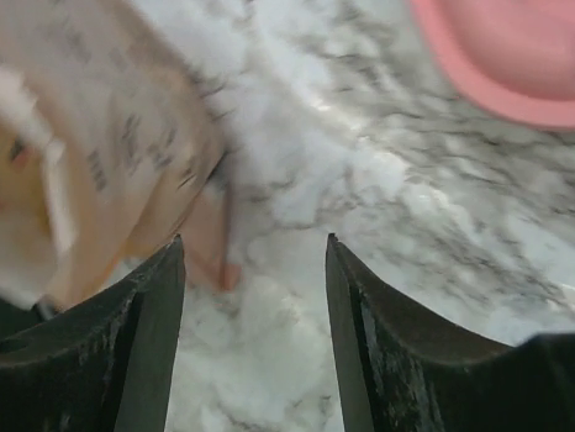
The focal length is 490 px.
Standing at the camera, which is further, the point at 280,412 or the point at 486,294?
the point at 280,412

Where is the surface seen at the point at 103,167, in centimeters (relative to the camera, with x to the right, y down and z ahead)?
(-8.5, -2.3, 22.1)

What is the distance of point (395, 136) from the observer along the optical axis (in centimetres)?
33.1

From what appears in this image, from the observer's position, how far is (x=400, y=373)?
0.204 ft

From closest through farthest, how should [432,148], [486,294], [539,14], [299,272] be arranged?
[539,14]
[486,294]
[432,148]
[299,272]

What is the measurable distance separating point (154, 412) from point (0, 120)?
6.81 inches

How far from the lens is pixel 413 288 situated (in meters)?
0.314

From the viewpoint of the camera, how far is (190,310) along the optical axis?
0.371 metres

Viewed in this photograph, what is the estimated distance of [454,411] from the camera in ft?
0.174

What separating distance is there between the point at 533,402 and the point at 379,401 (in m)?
0.039

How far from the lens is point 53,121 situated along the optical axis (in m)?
0.196

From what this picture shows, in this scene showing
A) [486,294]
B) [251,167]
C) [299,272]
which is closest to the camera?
[486,294]

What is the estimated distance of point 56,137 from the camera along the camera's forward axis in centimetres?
19.3

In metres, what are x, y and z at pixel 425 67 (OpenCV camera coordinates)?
(0.094, -0.102, 0.329)

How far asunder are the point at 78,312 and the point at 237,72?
12.64 inches

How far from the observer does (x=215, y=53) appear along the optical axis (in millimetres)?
396

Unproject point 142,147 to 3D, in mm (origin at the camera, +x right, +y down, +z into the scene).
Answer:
(-75, -36, 248)

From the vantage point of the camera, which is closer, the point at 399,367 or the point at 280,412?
the point at 399,367

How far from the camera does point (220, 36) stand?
396 millimetres

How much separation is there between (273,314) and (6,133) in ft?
0.675

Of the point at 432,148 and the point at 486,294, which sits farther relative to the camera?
the point at 432,148

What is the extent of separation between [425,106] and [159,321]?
10.45 inches
